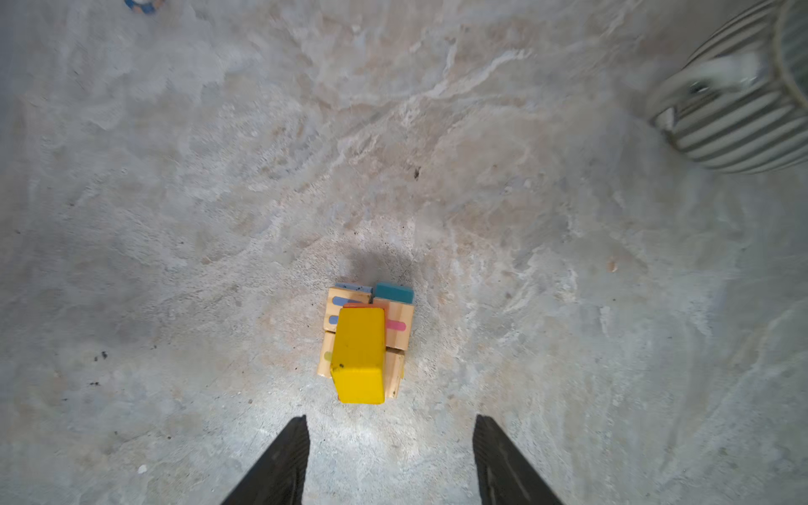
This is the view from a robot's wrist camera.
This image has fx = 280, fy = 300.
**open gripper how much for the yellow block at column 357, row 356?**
About 0.031 meters across.

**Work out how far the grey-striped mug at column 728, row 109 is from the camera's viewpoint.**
That's 0.180 meters.

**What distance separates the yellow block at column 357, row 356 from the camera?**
About 0.164 meters from the camera.

